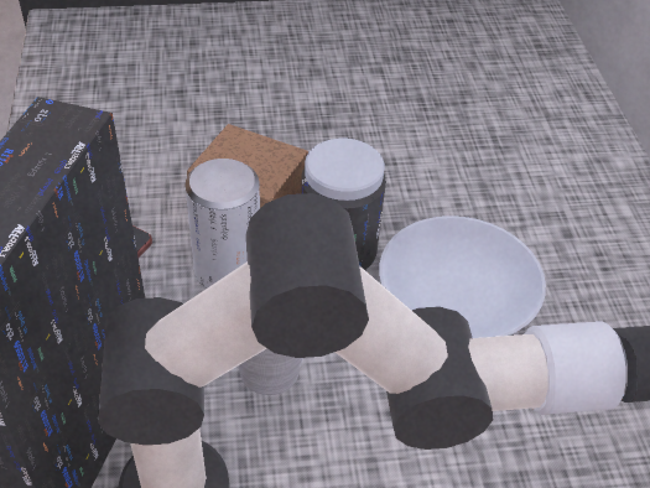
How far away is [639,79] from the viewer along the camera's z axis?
100.9 centimetres

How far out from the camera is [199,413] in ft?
1.719

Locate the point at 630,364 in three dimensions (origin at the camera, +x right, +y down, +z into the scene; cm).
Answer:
(19.9, 7.9, 55.7)

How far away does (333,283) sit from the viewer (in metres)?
0.452

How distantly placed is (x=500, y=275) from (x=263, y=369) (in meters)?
0.271

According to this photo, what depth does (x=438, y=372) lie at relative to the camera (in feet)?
1.752

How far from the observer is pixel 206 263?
2.621ft

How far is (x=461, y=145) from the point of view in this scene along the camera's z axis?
0.997 m

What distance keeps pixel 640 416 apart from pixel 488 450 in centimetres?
14.4

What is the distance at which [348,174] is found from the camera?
0.776 m

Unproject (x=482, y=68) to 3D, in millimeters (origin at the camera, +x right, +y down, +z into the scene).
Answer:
(201, -224, 1104)

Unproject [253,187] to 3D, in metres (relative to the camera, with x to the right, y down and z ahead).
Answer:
(-0.064, -0.050, 0.757)

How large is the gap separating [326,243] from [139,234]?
1.442ft

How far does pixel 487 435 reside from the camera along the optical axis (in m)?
0.734

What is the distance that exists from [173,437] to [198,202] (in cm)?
25.9

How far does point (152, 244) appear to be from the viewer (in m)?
0.870
